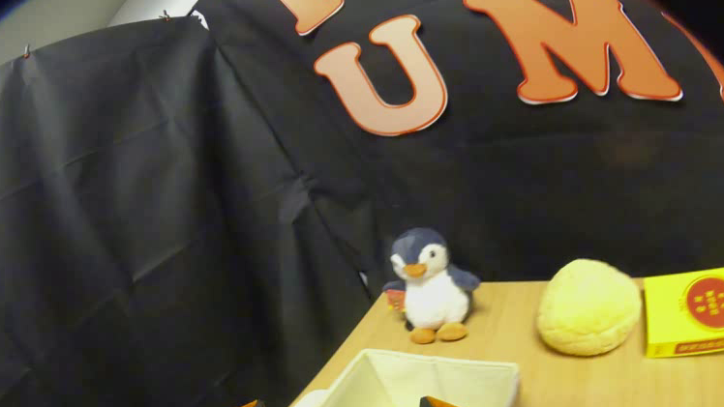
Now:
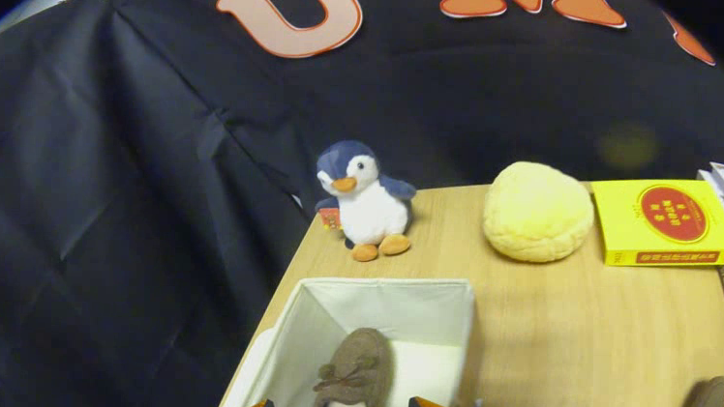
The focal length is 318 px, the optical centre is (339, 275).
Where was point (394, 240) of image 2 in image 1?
[452, 327]
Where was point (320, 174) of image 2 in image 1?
[394, 257]
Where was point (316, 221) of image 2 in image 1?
[381, 301]
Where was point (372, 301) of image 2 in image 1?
[425, 375]
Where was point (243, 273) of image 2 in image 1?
[300, 336]
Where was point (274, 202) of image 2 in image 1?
[342, 276]
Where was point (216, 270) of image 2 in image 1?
[274, 328]
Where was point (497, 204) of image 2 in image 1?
[552, 300]
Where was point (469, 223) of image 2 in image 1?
[525, 317]
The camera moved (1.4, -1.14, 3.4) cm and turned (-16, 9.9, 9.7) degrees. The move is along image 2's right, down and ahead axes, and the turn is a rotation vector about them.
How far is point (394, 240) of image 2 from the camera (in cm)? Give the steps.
In image 1: (452, 327)
Lens distortion: too large to triangulate
Depth ≈ 53.2 cm
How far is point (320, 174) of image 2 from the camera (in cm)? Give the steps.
In image 1: (394, 257)
Lens distortion: too large to triangulate
Depth ≈ 47.0 cm
